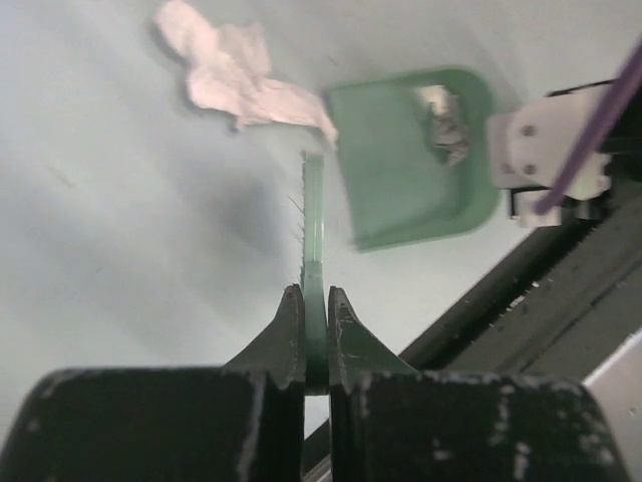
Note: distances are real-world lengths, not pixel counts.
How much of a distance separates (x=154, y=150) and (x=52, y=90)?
0.086m

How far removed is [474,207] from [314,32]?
0.208 metres

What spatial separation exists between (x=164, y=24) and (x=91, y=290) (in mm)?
223

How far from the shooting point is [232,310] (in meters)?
0.347

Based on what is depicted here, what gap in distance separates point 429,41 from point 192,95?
205 mm

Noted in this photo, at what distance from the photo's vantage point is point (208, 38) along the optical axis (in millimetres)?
310

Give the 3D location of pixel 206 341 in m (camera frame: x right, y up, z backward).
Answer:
(-0.105, -0.087, -0.348)

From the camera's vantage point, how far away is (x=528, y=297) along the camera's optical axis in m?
0.381

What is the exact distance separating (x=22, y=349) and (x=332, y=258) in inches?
10.79

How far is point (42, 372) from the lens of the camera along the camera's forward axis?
0.332 m

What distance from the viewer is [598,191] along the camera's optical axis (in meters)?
0.220

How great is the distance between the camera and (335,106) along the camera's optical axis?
1.090 ft

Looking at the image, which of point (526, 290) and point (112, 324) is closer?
point (112, 324)

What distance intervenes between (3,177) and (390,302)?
0.338 metres

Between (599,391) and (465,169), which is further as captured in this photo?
(599,391)

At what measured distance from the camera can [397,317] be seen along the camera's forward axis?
369 mm

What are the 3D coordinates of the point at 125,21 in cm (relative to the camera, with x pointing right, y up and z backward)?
(-15.4, 17.3, -30.1)

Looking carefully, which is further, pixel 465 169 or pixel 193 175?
pixel 465 169

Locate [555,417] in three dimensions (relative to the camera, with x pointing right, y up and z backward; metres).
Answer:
(0.024, -0.018, -0.040)

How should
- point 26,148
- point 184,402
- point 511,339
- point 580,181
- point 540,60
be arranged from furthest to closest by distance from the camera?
point 511,339, point 540,60, point 26,148, point 580,181, point 184,402

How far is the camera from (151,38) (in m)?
0.306

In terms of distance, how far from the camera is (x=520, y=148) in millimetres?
201

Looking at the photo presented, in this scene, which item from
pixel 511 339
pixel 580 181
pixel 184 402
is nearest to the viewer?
pixel 184 402
